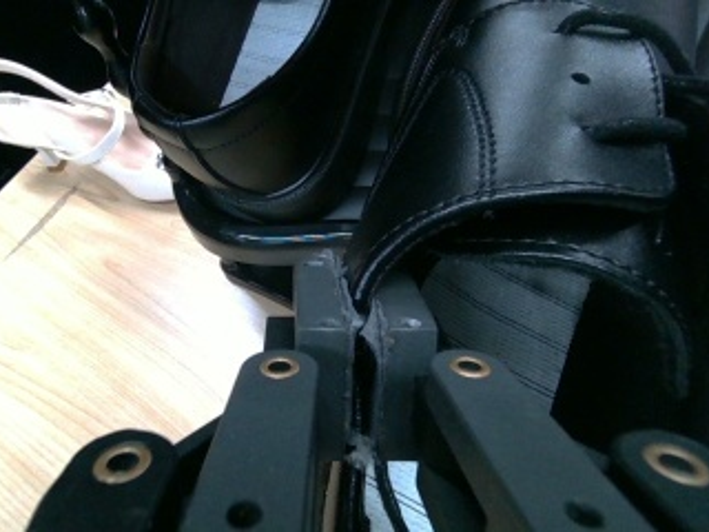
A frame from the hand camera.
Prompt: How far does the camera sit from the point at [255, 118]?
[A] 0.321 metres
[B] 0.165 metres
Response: [B]

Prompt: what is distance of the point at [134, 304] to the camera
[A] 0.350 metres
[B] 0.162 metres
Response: [A]

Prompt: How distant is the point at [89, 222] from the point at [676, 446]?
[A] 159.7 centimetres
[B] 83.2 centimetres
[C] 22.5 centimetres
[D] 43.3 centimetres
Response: [D]

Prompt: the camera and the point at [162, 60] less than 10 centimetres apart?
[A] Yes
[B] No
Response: [B]

